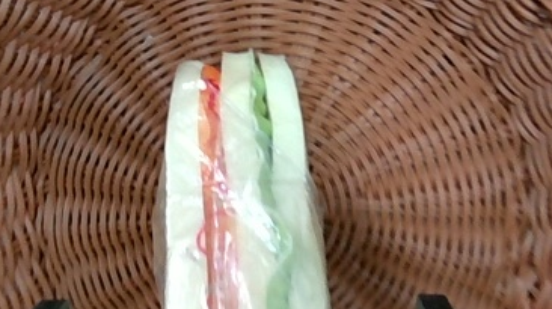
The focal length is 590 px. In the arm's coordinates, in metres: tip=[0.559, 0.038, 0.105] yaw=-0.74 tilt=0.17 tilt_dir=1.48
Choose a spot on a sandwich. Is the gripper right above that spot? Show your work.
Sandwich: at (245, 249)
Where the gripper would land: (245, 268)
Offset right in the image ~ -0.001 m
Offset up in the image ~ 0.004 m
Image right, in the arm's axes = (cos(yaw), sin(yaw)) = (cos(-0.74), sin(-0.74)) = (0.738, -0.674)
Image up, in the arm's axes = (-sin(yaw), cos(yaw)) = (0.674, 0.738)
Move = offset right * image right + offset up * image up = -0.001 * (0.738, -0.674) + 0.004 * (0.674, 0.738) = (0.002, 0.004) m
Goal = tip + move = (0.559, 0.038) + (0.002, 0.004) = (0.561, 0.042) m
Length of the move = sqrt(0.002**2 + 0.004**2) = 0.004 m
Lined up (within 0.02 m)? 0.004 < 0.02, so yes
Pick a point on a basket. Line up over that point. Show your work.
Basket: at (475, 100)
Where the gripper would land: (245, 268)
Offset right in the image ~ 0.086 m
Offset up in the image ~ 0.046 m
Image right, in the arm's axes = (cos(yaw), sin(yaw)) = (cos(-0.74), sin(-0.74)) = (0.738, -0.674)
Image up, in the arm's axes = (-sin(yaw), cos(yaw)) = (0.674, 0.738)
Move = offset right * image right + offset up * image up = 0.086 * (0.738, -0.674) + 0.046 * (0.674, 0.738) = (0.094, -0.024) m
Goal = tip + move = (0.559, 0.038) + (0.094, -0.024) = (0.653, 0.014) m
Length of the move = sqrt(0.094**2 + (-0.024)**2) = 0.097 m
Lined up before the move (within 0.02 m)? 0.097 >= 0.02, so no
